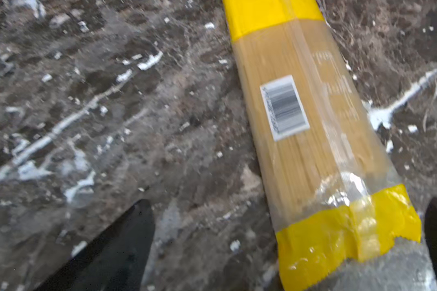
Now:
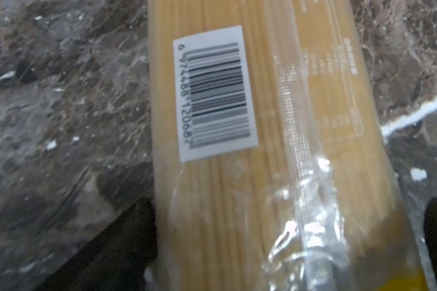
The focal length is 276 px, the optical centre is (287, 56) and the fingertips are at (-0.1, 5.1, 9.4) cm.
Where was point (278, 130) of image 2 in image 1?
[318, 120]
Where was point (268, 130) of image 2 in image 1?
[313, 120]
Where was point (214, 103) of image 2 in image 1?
[285, 111]
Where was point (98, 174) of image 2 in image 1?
[248, 163]
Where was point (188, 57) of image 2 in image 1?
[268, 93]
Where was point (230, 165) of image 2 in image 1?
[298, 137]
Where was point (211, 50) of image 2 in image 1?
[279, 88]
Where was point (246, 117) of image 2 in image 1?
[301, 115]
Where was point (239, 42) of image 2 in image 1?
[292, 82]
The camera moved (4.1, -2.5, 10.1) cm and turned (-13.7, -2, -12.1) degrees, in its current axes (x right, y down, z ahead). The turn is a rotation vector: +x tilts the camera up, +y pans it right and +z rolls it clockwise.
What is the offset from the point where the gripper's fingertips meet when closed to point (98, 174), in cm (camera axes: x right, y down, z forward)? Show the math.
In image 1: (248, 163)
Lens distortion: small
Corrected for the turn = (248, 163) rotated by (13.7, 2, 12.1) degrees = (246, 84)
Parallax in x = 246 - 98 = 148 px
Pixels from centre = 246 - 287 = -41 px
Depth = (focal length · move right - pixels from centre · move ahead) / parallax = (276 · 4.1 - (-41) · 10.1) / 148 = (1131.6 - (-414.1)) / 148 = 1545.7 / 148 = 10.4 cm
Right of the camera ≈ -7.1 cm
Down from the camera ≈ 4.2 cm
Offset = (right, down, depth) - fingertips = (-7.1, 4.2, 10.4) - (-0.1, 5.1, 9.4) = (-7.0, -0.9, 1.0) cm
Is that point where the fingertips would close? no
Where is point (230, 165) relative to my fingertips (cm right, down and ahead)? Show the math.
In image 1: (298, 137)
Lens distortion: small
Corrected for the turn = (298, 137) rotated by (13.7, 2, 12.1) degrees = (297, 71)
Parallax in y = 71 - 165 = -94 px
Pixels from centre = 71 - 56 = 15 px
Depth = (focal length · move down - pixels from centre · move ahead) / parallax = (276 · (-2.5) - 15 · 10.1) / (-94) = (-690 - 151.5) / (-94) = -841.5 / (-94) = 9.0 cm
Right of the camera ≈ -1.9 cm
Down from the camera ≈ 3.3 cm
Offset = (right, down, depth) - fingertips = (-1.9, 3.3, 9.0) - (-0.1, 5.1, 9.4) = (-1.8, -1.8, -0.4) cm
Is that point where the fingertips would close? maybe
